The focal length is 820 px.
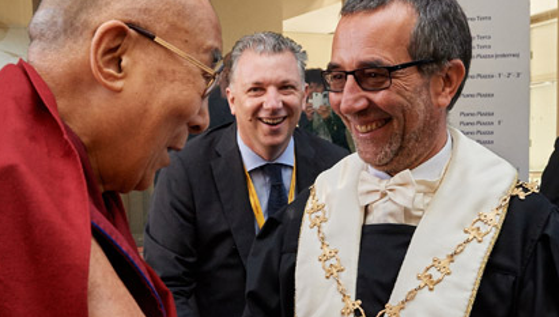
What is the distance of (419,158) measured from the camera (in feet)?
6.58

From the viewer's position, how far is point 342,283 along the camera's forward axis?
192cm

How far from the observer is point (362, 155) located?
1999mm

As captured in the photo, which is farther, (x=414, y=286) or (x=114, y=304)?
(x=414, y=286)

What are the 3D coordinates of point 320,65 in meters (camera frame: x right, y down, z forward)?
(0.32, -0.71, 6.33)

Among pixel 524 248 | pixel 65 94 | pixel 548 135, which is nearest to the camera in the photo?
pixel 65 94

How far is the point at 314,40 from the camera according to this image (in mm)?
6384

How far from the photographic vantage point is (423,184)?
6.43ft

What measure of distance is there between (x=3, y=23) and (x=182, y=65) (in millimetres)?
4593

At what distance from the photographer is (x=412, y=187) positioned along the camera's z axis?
76.8 inches

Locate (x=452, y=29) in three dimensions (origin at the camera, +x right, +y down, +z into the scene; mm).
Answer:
(412, -307, 1945)

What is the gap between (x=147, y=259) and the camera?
3152mm

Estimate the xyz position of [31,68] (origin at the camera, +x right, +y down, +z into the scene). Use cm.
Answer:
(-38, -14, 129)

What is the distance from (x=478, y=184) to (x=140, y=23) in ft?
3.11

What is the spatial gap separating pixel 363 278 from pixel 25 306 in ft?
3.38

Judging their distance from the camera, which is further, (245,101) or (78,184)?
(245,101)

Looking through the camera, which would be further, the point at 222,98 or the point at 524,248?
the point at 222,98

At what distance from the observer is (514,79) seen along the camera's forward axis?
4.53 meters

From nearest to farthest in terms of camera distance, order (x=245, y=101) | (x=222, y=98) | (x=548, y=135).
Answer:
(x=245, y=101)
(x=222, y=98)
(x=548, y=135)

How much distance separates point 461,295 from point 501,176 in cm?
32

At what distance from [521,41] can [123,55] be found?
3.61 m

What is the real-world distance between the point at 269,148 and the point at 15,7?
3098 millimetres

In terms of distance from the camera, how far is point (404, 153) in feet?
6.48
